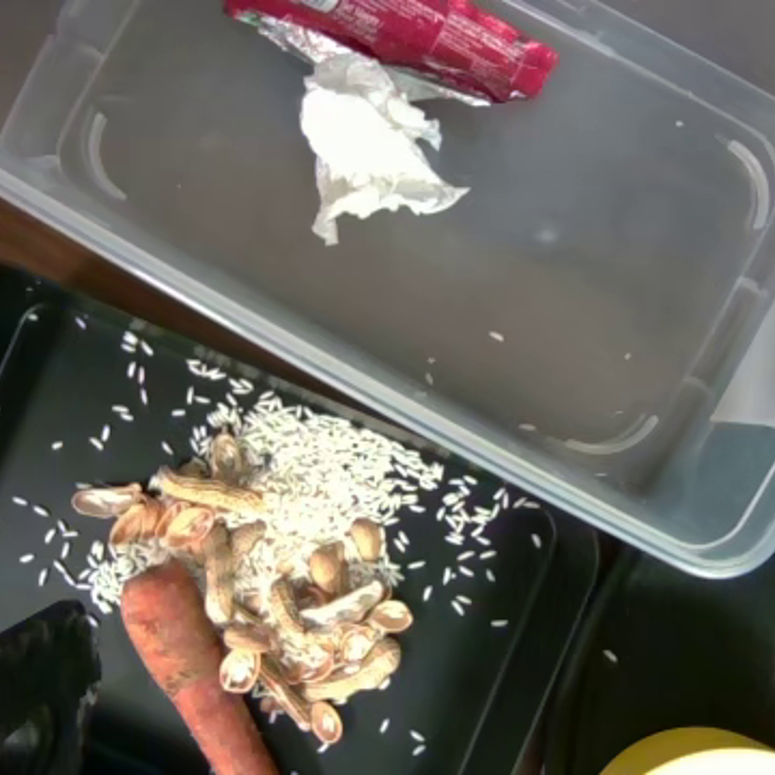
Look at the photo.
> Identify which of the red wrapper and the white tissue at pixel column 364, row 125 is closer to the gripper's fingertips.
The white tissue.
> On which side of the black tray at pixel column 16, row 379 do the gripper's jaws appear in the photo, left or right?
Right.
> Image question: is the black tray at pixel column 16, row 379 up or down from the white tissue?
Down.
